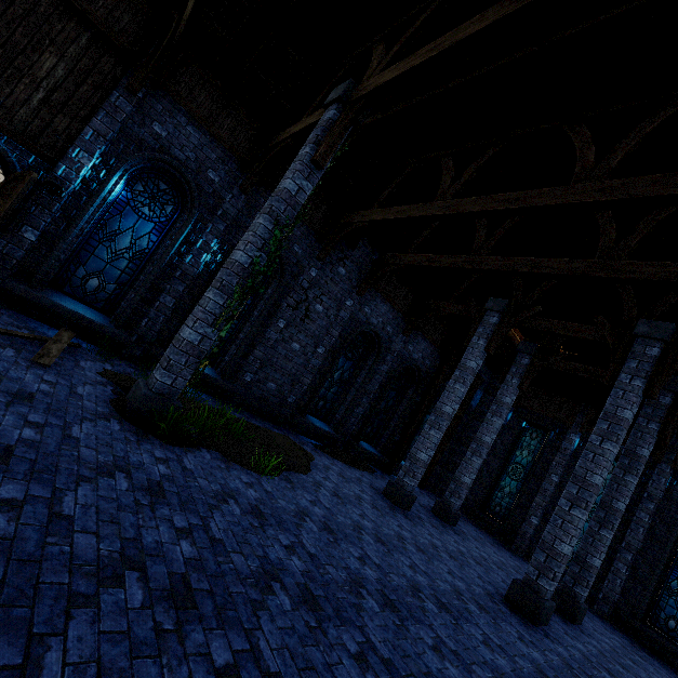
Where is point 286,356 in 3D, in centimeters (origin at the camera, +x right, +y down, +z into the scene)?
(-174, 56, 1130)

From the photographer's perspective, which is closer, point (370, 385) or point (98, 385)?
point (98, 385)

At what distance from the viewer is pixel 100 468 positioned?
381 cm

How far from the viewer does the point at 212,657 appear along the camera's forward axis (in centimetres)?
245

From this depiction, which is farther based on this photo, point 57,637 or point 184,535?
point 184,535

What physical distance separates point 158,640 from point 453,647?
3.93 metres

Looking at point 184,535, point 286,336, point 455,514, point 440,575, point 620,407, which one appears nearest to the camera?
point 184,535

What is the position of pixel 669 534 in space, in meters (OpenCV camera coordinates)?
(11.38, 6.73, 11.90)

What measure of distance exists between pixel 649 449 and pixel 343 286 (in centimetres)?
1006

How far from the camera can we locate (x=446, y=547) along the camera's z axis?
894 cm

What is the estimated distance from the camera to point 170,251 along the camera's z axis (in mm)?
8509

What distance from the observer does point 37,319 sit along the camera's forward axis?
7587 millimetres

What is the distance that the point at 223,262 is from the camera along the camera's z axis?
30.6 feet

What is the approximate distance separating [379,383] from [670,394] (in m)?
8.80

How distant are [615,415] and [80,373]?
11081 mm

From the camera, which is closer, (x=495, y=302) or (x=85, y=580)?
(x=85, y=580)

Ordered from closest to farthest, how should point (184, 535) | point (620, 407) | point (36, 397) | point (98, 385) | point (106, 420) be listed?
point (184, 535) < point (36, 397) < point (106, 420) < point (98, 385) < point (620, 407)

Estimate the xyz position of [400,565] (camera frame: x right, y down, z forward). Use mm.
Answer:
(1084, 3982, 6082)

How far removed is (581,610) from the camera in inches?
348

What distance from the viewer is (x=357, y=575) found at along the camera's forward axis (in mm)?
4810

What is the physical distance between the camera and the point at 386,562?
5.82 meters

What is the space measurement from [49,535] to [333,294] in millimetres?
9875

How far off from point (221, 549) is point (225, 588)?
1.79 feet
